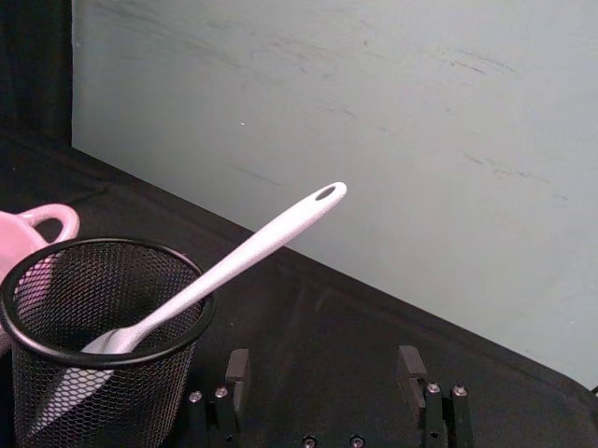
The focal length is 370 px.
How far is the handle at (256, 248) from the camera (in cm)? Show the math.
Physical span ~ 12.7 cm
Opposite edges: (140, 332), (344, 185)
Apparent span = sqrt((344 - 140)**2 + (332 - 185)**2) = 251 px
Distance from the camera = focal length * physical span / apparent span = 370 * 12.7 / 251 = 18.7 cm
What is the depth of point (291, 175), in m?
0.747
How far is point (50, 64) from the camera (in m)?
0.756
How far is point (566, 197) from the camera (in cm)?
62.2
